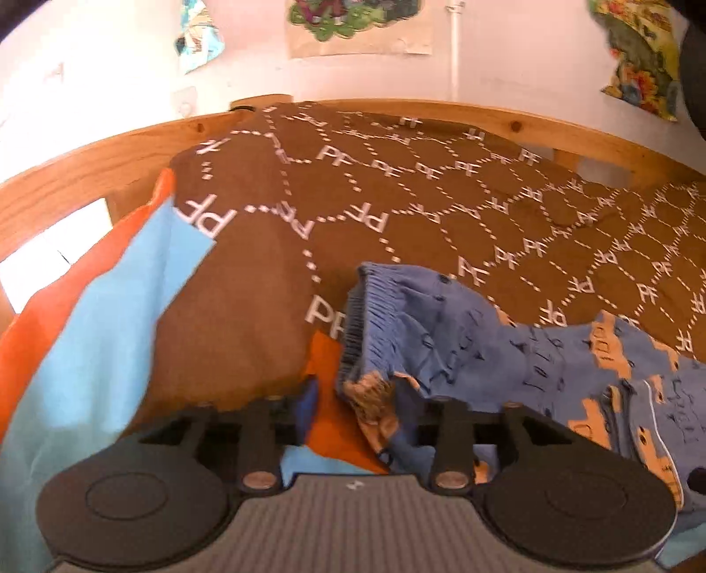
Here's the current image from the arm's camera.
In this image, the depth of the surface at column 491, row 227 is roughly 335 mm.
In this image, the depth of the surface at column 377, row 108 is roughly 456 mm.
The distance between the lens and the surface at column 324, row 204 is 244 mm.
The depth at the surface at column 420, row 235 is 271 mm.
The extra depth of the surface at column 514, row 80 over the surface at column 367, row 457 is 282 mm.
From the lens, the surface at column 474, row 163 is about 404 mm away.
